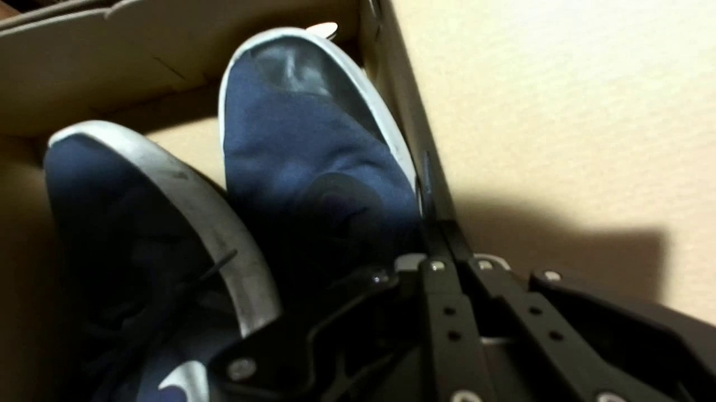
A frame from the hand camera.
[request] Taking depth into account, what's the distance between the point at (287, 195) and the point at (160, 326)?
Options: 19.3 cm | 8.7 cm | 13.0 cm
[reply] 8.7 cm
[request] depth of the point at (550, 363)
Options: 4.0 cm | 8.0 cm | 15.8 cm | 31.5 cm
[reply] 8.0 cm
[request] the camera and the point at (160, 326) less than 50 cm apart?
Options: No | Yes
[reply] Yes
[request] How much distance separates the camera from the point at (13, 119)?
Options: 22.6 cm | 4.9 cm | 10.6 cm | 48.4 cm
[reply] 22.6 cm
[request] How far does the point at (24, 184) sit from the point at (231, 67)?
Options: 11.0 cm | 23.1 cm | 16.0 cm
[reply] 16.0 cm
